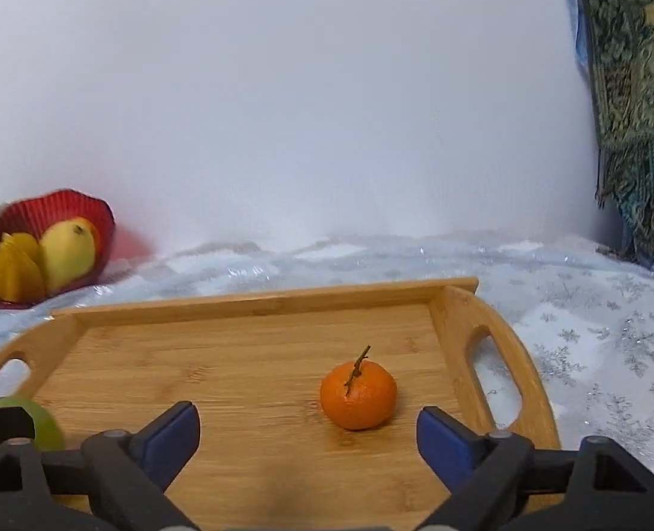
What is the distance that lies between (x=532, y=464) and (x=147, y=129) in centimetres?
64.4

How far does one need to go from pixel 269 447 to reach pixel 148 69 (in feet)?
1.830

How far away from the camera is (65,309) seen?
1.207 feet

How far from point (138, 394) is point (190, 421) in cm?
17.6

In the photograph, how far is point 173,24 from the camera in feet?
1.762

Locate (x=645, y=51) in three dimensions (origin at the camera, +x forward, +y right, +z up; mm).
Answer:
(426, 419, 292)

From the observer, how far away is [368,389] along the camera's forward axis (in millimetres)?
215

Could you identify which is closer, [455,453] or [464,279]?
[455,453]

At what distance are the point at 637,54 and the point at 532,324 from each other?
0.450 metres

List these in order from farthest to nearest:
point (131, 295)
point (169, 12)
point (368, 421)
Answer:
point (169, 12)
point (131, 295)
point (368, 421)

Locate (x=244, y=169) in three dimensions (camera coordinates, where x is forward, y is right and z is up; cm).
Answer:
(61.8, -11.6, 13.7)

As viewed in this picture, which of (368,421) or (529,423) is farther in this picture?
(368,421)

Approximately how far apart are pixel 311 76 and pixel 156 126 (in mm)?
232

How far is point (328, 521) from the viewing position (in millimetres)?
171

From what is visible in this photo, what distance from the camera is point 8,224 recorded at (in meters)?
0.530

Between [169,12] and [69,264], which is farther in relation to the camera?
[169,12]

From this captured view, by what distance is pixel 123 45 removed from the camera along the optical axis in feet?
1.787

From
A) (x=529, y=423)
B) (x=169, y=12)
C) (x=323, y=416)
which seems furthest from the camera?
(x=169, y=12)

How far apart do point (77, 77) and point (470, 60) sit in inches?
22.59

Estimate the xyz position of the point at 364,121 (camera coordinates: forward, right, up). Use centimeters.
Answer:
(59.0, 5.2, 19.9)

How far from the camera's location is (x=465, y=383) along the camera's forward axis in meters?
0.241

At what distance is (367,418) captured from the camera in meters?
0.213

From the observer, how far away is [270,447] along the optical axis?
0.219 metres
